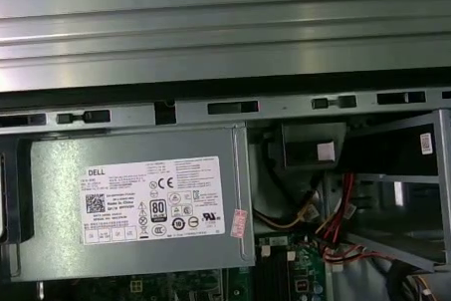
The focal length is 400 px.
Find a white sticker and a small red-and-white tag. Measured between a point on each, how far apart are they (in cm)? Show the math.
White sticker: at (151, 203), depth ≈ 21.5 cm
Small red-and-white tag: at (240, 219), depth ≈ 21.6 cm
Gap across the image ≈ 4.9 cm
Depth gap = 21.6 - 21.5 = 0.1 cm
Total distance = √(gap across the image² + depth gap²) = √(4.9² + 0.1²) = 4.9 cm
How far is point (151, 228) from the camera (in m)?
0.215
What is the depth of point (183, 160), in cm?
21.6
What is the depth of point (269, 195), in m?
0.367
